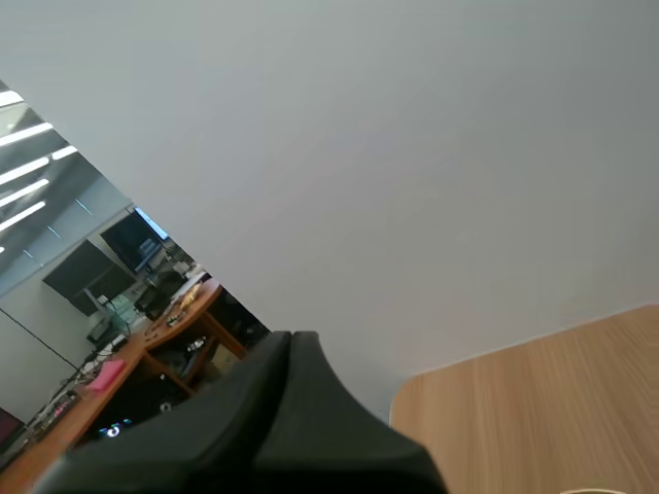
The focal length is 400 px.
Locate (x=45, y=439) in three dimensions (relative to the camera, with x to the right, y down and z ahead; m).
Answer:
(-1.395, 0.931, 1.902)

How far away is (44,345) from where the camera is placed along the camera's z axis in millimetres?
2811

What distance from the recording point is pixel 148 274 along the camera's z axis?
2.965 metres

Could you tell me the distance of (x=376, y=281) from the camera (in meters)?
0.566

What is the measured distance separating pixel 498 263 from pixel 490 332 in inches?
4.92

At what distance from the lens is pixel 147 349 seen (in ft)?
7.101

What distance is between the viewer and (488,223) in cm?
48.2

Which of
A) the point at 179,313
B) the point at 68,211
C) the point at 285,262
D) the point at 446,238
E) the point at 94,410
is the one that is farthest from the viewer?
the point at 68,211

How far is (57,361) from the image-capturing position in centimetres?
282.6

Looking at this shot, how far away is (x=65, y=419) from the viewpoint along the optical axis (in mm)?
1973

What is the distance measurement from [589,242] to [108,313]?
3356 millimetres

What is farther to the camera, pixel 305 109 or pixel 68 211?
pixel 68 211

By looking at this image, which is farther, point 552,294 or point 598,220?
point 552,294

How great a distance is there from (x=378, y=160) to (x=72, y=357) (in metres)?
3.290

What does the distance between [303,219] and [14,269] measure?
3.302m

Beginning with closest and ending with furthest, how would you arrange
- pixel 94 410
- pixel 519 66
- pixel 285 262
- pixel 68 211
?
pixel 519 66
pixel 285 262
pixel 94 410
pixel 68 211

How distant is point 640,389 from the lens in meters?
0.432

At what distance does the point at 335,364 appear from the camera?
2.236ft

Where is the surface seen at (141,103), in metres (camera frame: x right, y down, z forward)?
(-0.236, -0.173, 0.481)

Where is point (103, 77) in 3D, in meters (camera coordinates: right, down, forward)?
(-0.277, -0.200, 0.471)

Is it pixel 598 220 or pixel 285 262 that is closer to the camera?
pixel 598 220

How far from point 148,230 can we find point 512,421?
10.000 ft

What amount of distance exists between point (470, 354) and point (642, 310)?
9.04 inches
